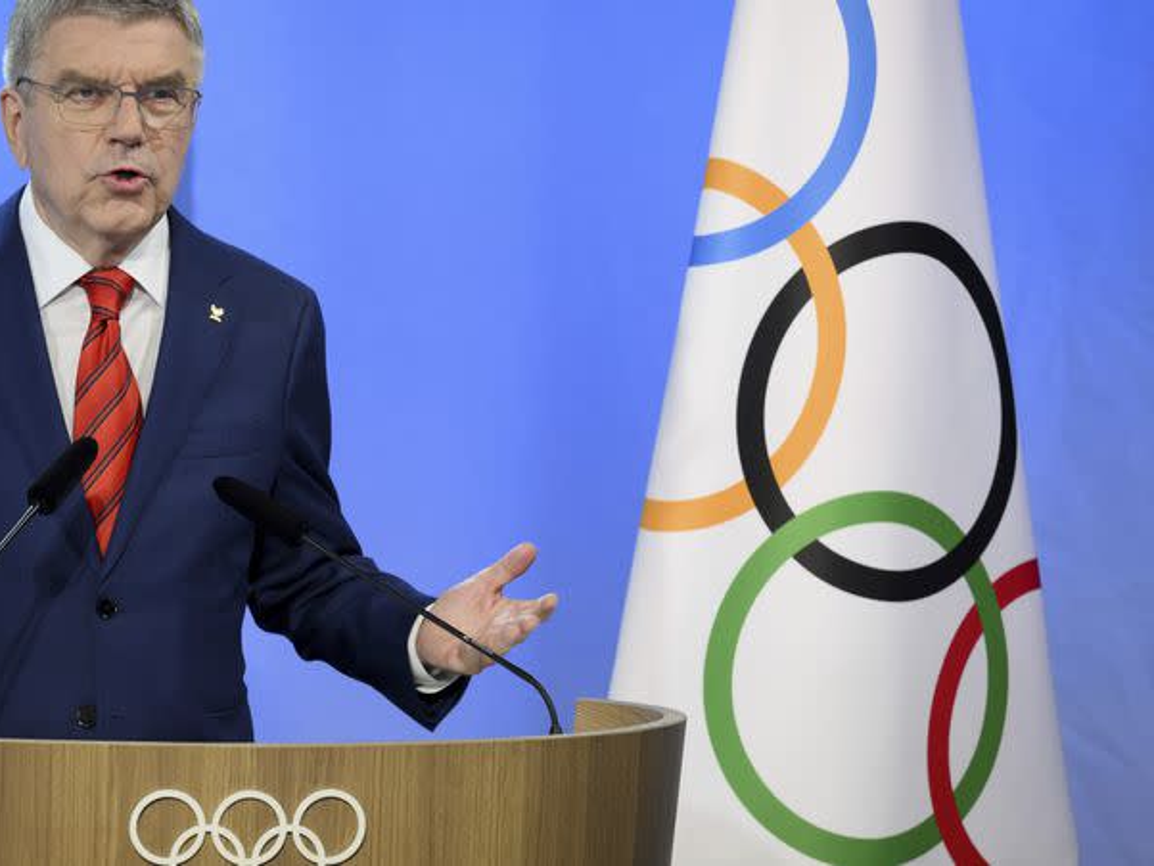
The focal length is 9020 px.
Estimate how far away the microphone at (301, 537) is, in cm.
778.7
